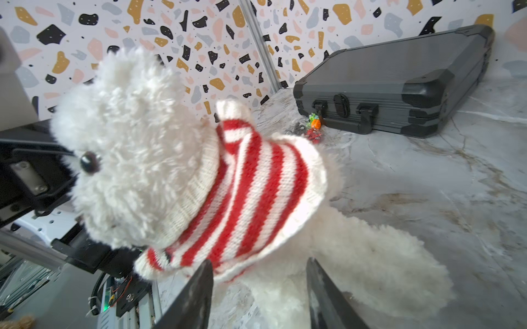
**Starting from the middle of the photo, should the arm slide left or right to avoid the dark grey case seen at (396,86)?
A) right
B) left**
B

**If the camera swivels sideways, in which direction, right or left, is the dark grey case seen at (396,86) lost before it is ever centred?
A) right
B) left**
B

